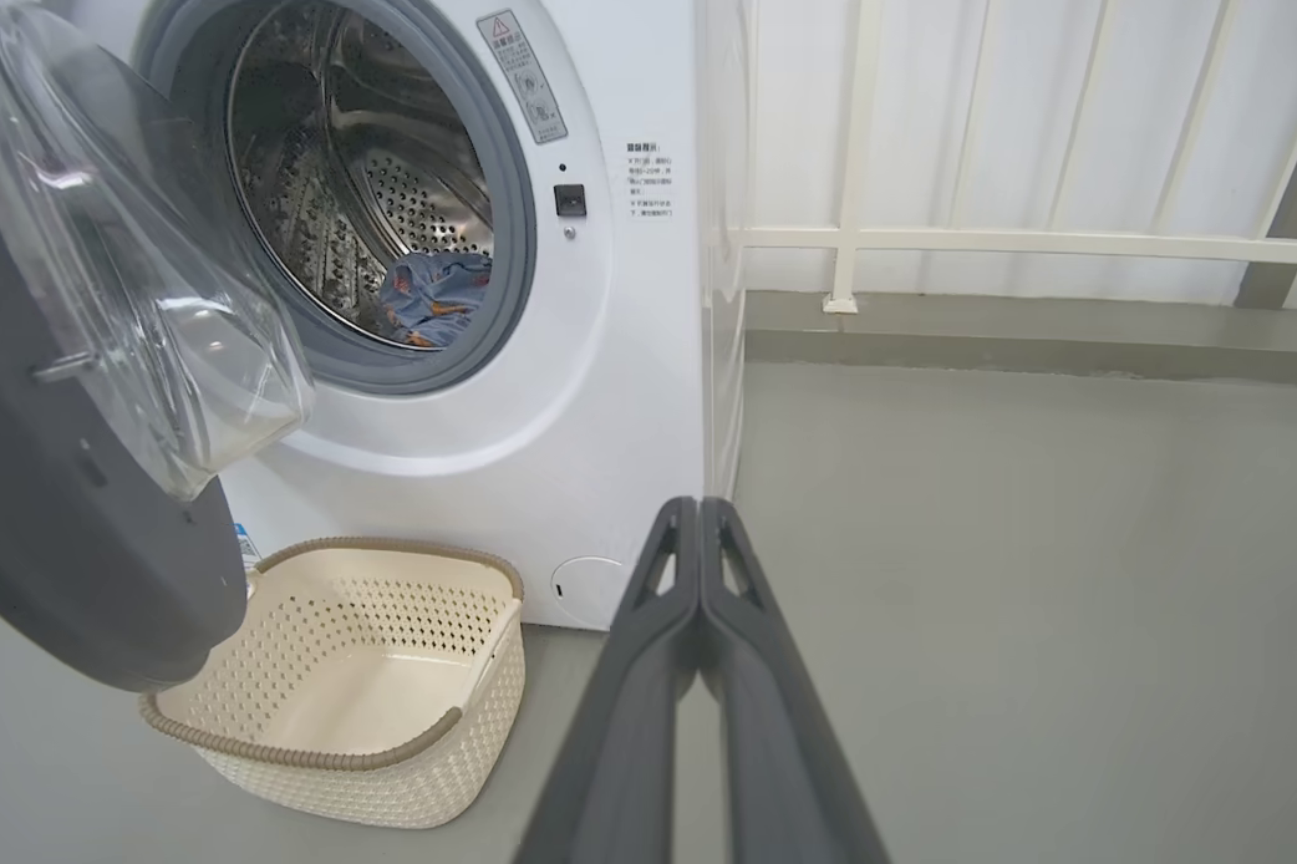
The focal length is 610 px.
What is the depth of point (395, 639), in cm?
62.7
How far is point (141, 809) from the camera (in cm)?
49.6
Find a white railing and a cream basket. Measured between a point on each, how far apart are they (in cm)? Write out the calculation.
White railing: pixel (1064, 240), depth ≈ 101.1 cm
Cream basket: pixel (356, 701), depth ≈ 58.9 cm
Offset across the image ≈ 111.5 cm
Depth offset = 101.1 − 58.9 = 42.2 cm
Total distance = √(offset across the image² + depth offset²) = √(111.5² + 42.2²) = 119.2 cm
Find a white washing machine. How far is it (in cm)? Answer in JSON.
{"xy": [616, 379], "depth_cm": 46.3}
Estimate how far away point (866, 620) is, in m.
0.618
